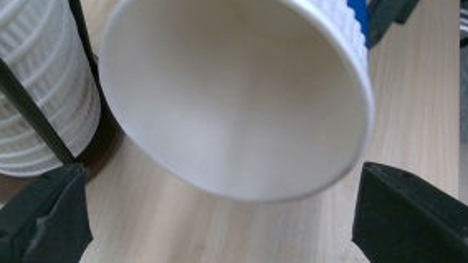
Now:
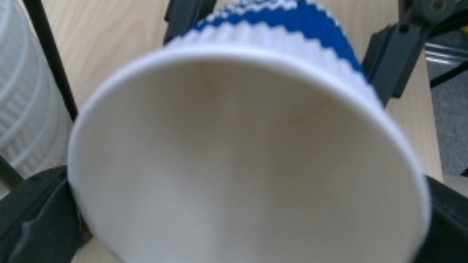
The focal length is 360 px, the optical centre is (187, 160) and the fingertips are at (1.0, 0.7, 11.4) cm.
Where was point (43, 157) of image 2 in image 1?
[54, 83]
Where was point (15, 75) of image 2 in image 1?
out of view
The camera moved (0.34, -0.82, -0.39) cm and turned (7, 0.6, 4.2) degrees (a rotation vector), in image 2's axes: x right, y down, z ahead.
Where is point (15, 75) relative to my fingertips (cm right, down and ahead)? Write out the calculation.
Match in image 1: out of view, so can't triangulate
Depth ≈ 11.5 cm
Right of the camera = (x - centre x) · depth / focal length = (15 - 187) · 11.5 / 360 = -5.5 cm
Down from the camera = (y - centre y) · depth / focal length = (75 - 160) · 11.5 / 360 = -2.7 cm
Offset = (right, down, depth) - fingertips = (-5.5, -2.7, 11.5) - (1.0, 0.7, 11.4) = (-6.5, -3.4, 0.1) cm
Is that point where the fingertips would close? no
